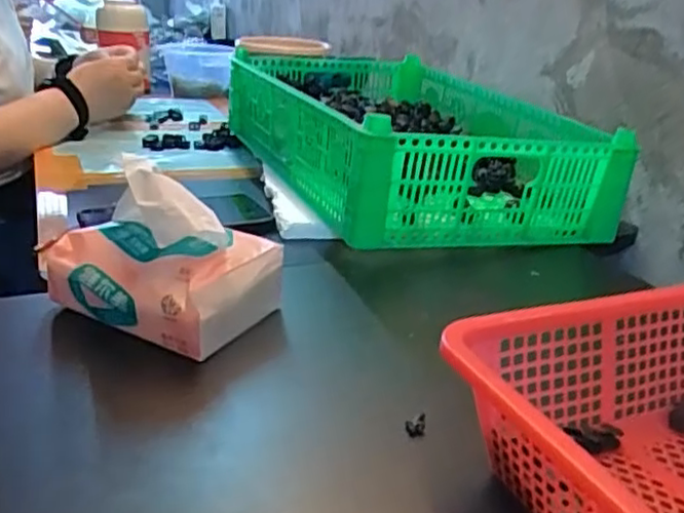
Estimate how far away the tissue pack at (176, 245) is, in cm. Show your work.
Endpoints: (72, 229), (240, 335)
Physical span ≈ 13.6 cm
Span in the image = √((240 - 72)² + (335 - 229)²) = 199 px
Focal length ≈ 690 px
Distance = focal length · physical span / span in the image = 690 · 13.6 / 199 = 47.2 cm
